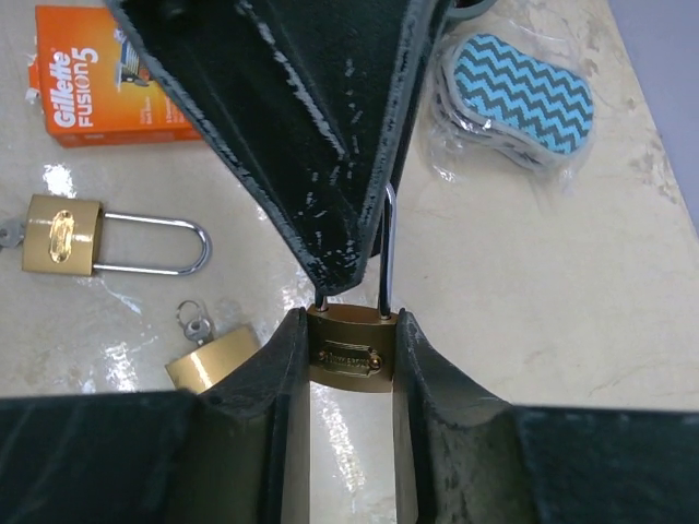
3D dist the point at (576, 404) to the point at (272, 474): 0.44 meters
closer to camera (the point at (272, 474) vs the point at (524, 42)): the point at (272, 474)
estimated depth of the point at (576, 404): 0.42 meters
